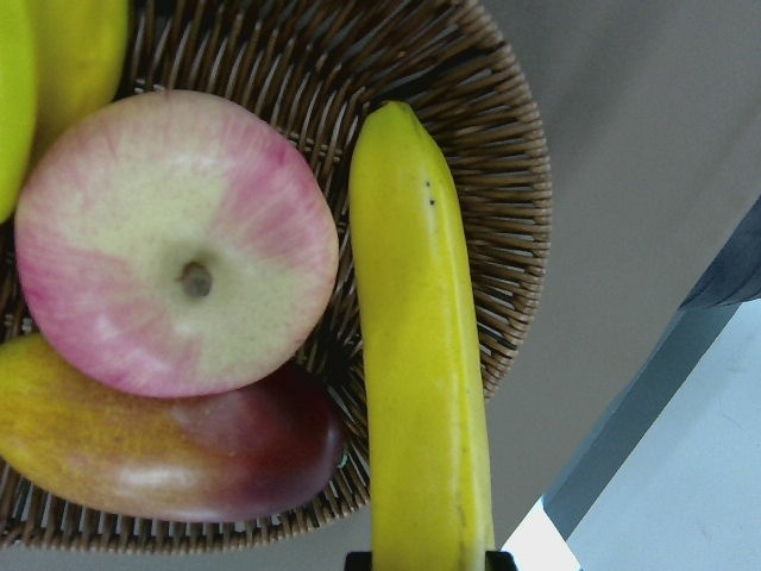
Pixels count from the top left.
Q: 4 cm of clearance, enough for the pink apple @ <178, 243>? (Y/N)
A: N
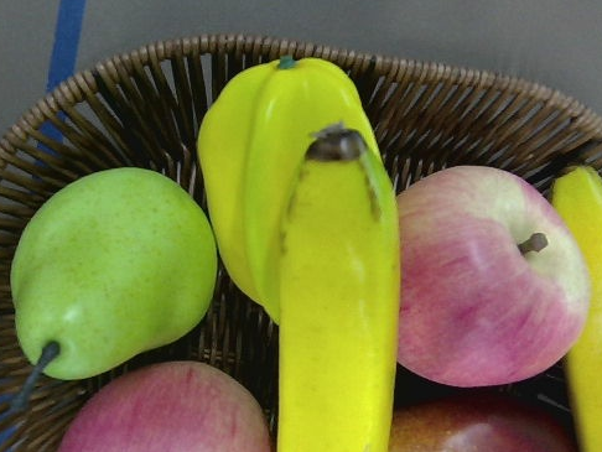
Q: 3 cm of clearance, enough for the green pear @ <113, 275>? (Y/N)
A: N
